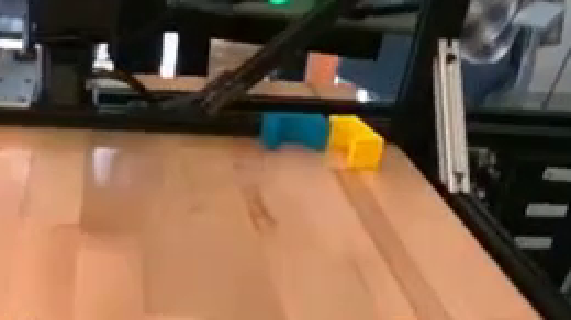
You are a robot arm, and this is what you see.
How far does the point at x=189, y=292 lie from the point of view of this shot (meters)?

0.49 m

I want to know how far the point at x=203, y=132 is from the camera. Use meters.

0.74 m

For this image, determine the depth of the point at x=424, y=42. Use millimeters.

758 mm

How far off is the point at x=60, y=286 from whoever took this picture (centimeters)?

46 cm

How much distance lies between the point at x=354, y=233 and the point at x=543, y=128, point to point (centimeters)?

33 cm

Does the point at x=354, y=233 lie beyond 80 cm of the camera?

nope

